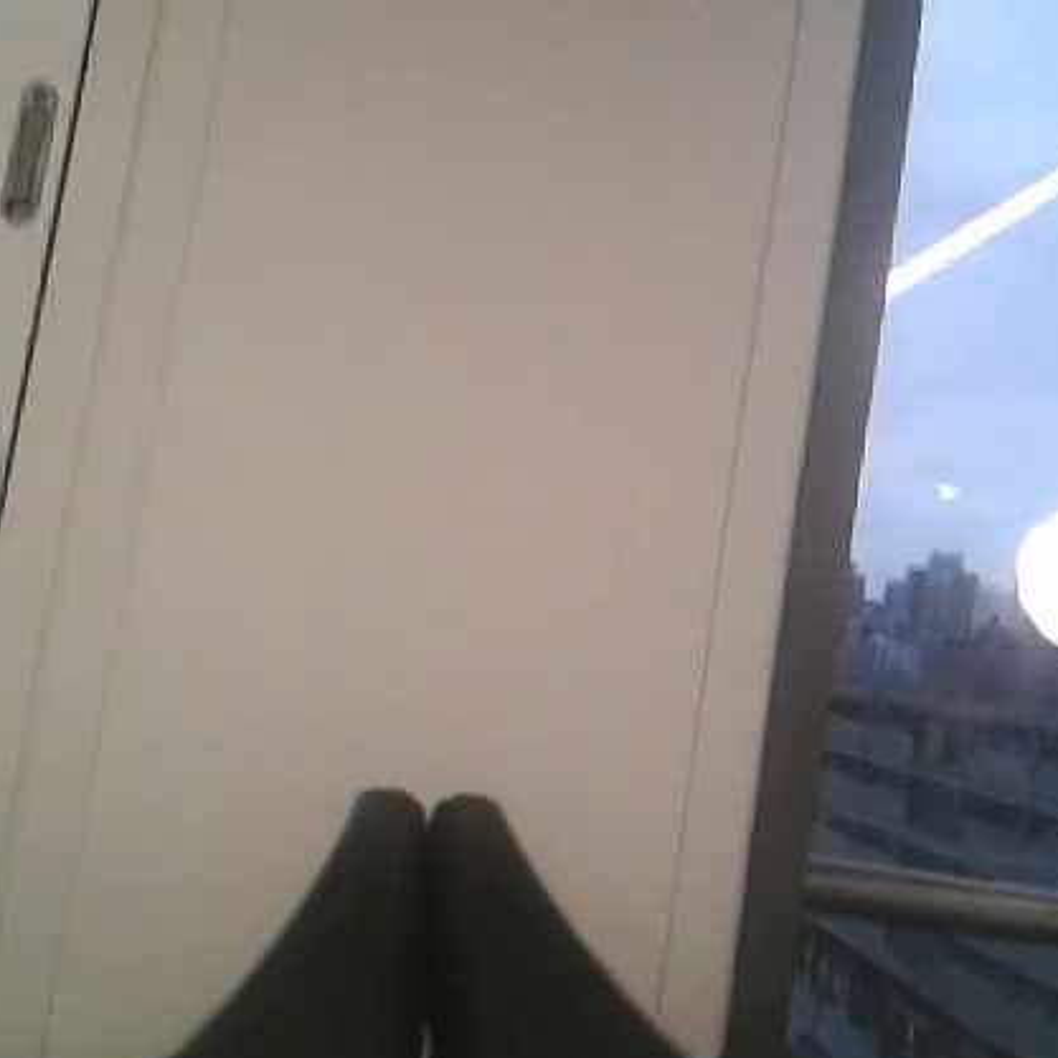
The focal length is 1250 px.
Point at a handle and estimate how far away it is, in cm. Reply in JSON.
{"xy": [26, 153], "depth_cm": 116.4}
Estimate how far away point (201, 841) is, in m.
1.061
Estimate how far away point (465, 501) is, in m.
1.132
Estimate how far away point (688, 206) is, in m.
1.187
